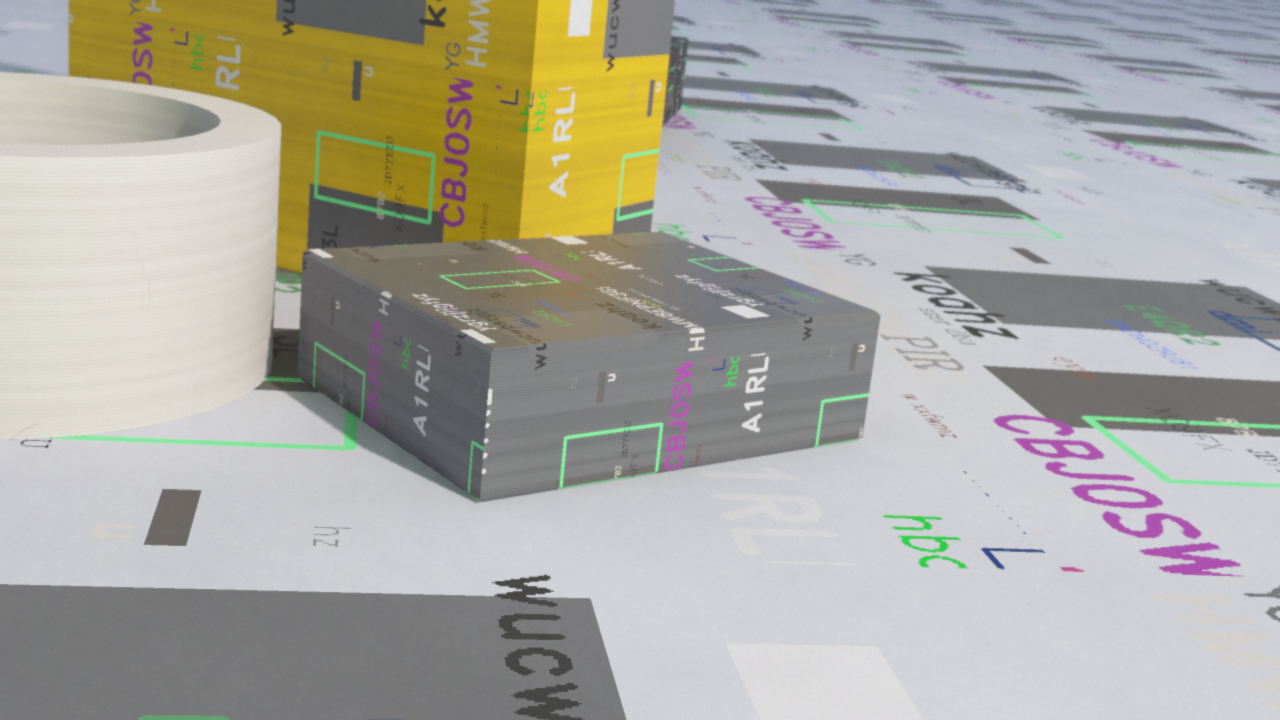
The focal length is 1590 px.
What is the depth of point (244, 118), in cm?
31.4
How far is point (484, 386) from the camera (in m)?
0.26
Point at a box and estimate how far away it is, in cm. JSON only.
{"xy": [580, 357], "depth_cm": 26.4}
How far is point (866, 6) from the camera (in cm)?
187.1
